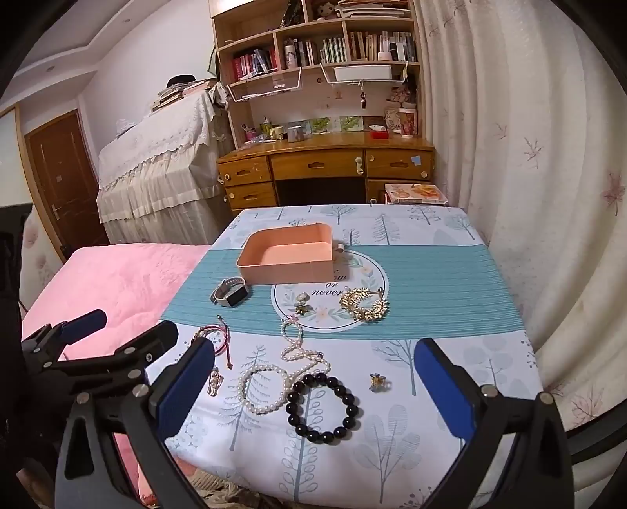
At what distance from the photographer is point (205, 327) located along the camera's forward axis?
0.367 m

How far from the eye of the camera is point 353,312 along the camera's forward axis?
35.6cm

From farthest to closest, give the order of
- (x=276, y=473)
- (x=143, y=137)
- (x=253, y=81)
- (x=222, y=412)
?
1. (x=143, y=137)
2. (x=253, y=81)
3. (x=222, y=412)
4. (x=276, y=473)

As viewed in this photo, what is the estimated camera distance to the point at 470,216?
652 mm

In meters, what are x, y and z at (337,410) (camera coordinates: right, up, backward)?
(0.027, -0.168, -0.250)

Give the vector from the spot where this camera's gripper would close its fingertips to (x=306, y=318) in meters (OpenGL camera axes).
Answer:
(-0.013, -0.040, -0.237)

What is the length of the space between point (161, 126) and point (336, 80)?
120.2cm

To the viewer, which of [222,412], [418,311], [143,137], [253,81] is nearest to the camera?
[222,412]

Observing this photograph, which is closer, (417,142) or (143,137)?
(417,142)

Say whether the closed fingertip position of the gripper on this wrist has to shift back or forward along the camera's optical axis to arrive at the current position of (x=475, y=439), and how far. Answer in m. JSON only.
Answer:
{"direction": "back", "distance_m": 0.084}

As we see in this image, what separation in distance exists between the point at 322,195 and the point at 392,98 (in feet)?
2.635

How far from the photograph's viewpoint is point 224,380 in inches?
11.66

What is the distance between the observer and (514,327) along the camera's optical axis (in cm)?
27.6

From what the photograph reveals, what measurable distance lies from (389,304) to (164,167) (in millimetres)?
1576

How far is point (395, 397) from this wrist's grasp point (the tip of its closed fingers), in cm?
19.5

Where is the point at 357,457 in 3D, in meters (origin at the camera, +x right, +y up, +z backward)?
(0.047, -0.206, -0.200)

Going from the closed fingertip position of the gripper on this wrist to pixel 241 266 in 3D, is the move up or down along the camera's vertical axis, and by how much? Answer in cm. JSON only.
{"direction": "up", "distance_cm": 4.3}

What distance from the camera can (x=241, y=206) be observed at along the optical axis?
1.398 m

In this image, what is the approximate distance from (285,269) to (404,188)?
2.526ft

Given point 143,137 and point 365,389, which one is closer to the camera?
point 365,389

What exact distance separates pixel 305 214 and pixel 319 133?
3.695 ft

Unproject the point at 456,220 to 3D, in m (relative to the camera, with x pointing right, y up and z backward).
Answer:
(0.366, 0.127, -0.531)

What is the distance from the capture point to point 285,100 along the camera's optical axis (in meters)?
1.365

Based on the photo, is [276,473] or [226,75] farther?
[226,75]

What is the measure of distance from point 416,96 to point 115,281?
1.863 meters

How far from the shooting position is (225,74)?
106.8 centimetres

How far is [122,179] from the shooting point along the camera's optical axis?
139.1 cm
